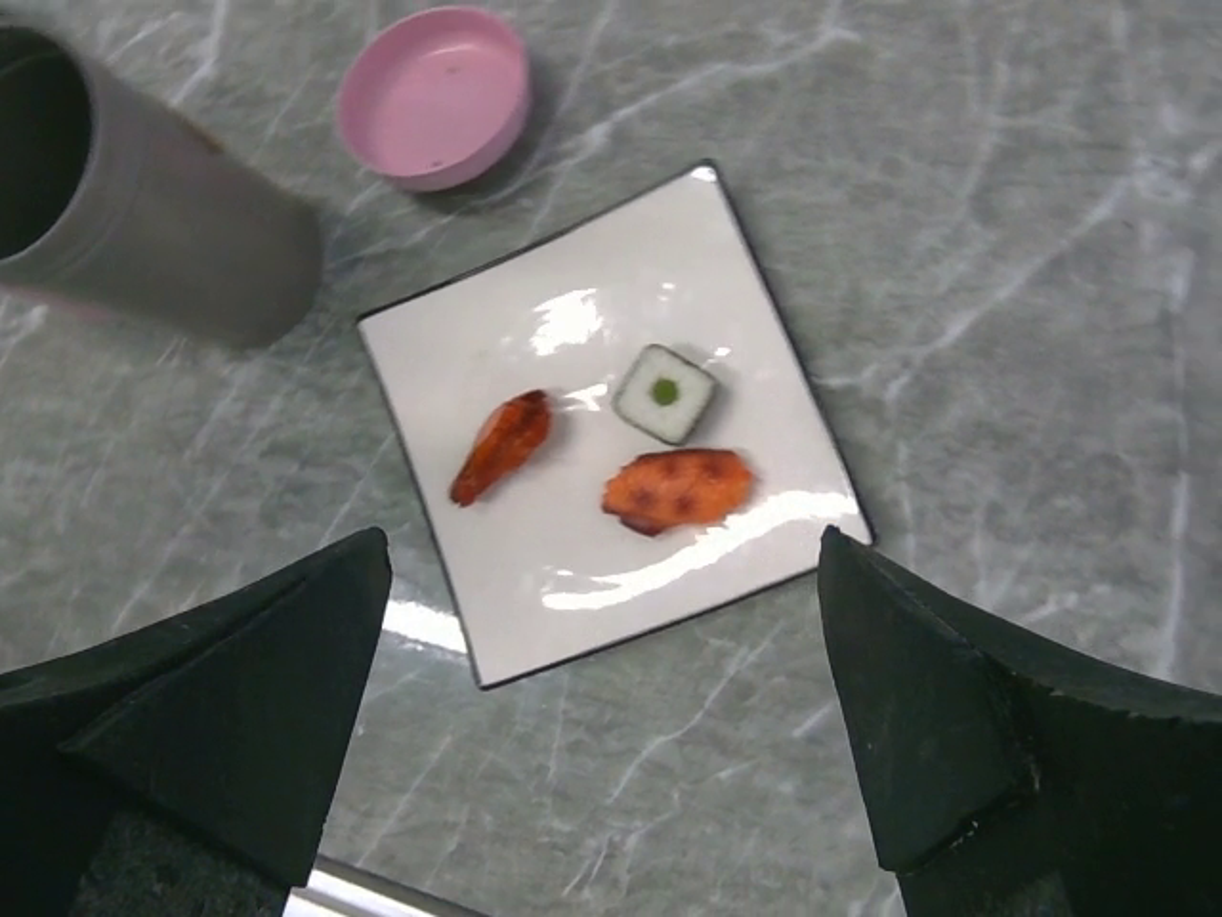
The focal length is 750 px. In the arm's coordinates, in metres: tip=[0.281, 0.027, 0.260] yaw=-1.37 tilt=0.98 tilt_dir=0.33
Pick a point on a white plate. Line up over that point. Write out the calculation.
White plate: pixel (554, 583)
Spot straight below the gripper: (707, 533)
Offset right in the picture ≈ -0.080 m
Offset up in the picture ≈ -0.026 m
Picture right, in the arm's axes = (cos(yaw), sin(yaw)) = (cos(-1.37), sin(-1.37)) = (0.199, -0.980)
Picture up, in the arm's axes = (-sin(yaw), cos(yaw)) = (0.980, 0.199)
Move = offset right * picture right + offset up * picture up = -0.080 * (0.199, -0.980) + (-0.026) * (0.980, 0.199) = (-0.041, 0.073) m
Target = tip + move = (0.281, 0.027) + (-0.041, 0.073) = (0.240, 0.100) m
Distance to move = sqrt((-0.041)^2 + 0.073^2) = 0.084 m
Already lined up (within 0.02 m)? 0.084 >= 0.02, so no
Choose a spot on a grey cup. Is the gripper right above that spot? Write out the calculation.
Grey cup: pixel (134, 218)
Spot straight below the gripper: (707, 533)
Offset right in the picture ≈ -0.233 m
Offset up in the picture ≈ 0.135 m
Picture right, in the arm's axes = (cos(yaw), sin(yaw)) = (cos(-1.37), sin(-1.37)) = (0.199, -0.980)
Picture up, in the arm's axes = (-sin(yaw), cos(yaw)) = (0.980, 0.199)
Move = offset right * picture right + offset up * picture up = -0.233 * (0.199, -0.980) + 0.135 * (0.980, 0.199) = (0.086, 0.255) m
Target = tip + move = (0.281, 0.027) + (0.086, 0.255) = (0.367, 0.282) m
Distance to move = sqrt(0.086^2 + 0.255^2) = 0.269 m
Lined up (within 0.02 m)? 0.269 >= 0.02, so no
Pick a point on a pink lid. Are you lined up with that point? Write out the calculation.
Pink lid: pixel (434, 100)
Spot straight below the gripper: (707, 533)
Offset right in the picture ≈ -0.158 m
Offset up in the picture ≈ 0.252 m
Picture right, in the arm's axes = (cos(yaw), sin(yaw)) = (cos(-1.37), sin(-1.37)) = (0.199, -0.980)
Picture up, in the arm's axes = (-sin(yaw), cos(yaw)) = (0.980, 0.199)
Move = offset right * picture right + offset up * picture up = -0.158 * (0.199, -0.980) + 0.252 * (0.980, 0.199) = (0.216, 0.205) m
Target = tip + move = (0.281, 0.027) + (0.216, 0.205) = (0.497, 0.232) m
Distance to move = sqrt(0.216^2 + 0.205^2) = 0.298 m
Lined up (within 0.02 m)? 0.298 >= 0.02, so no
